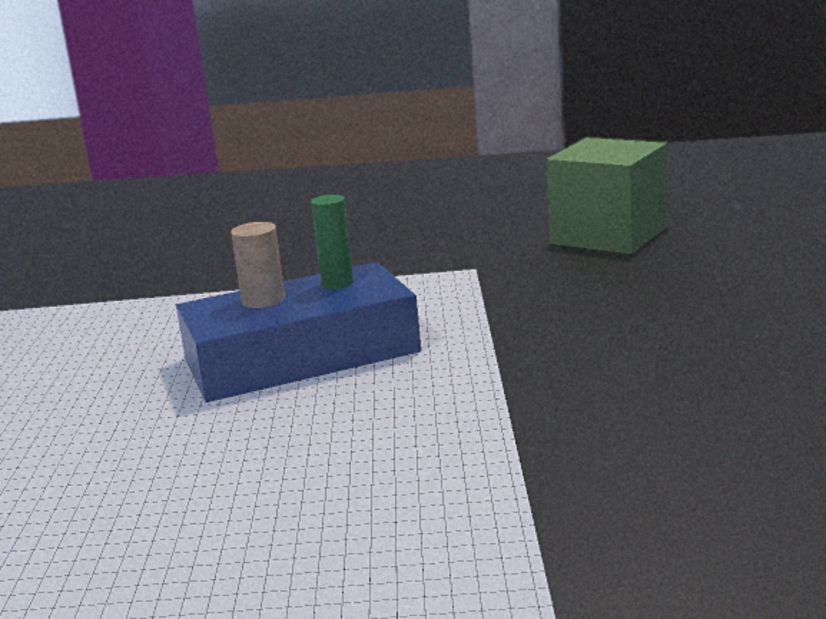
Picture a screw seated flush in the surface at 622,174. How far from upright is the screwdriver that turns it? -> 90 deg.
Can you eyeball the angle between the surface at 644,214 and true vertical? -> 0 deg.
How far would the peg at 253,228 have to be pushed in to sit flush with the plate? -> 3.5 cm.
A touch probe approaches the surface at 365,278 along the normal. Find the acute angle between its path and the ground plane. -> 90 deg.
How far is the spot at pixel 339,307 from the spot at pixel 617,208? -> 18.9 cm.
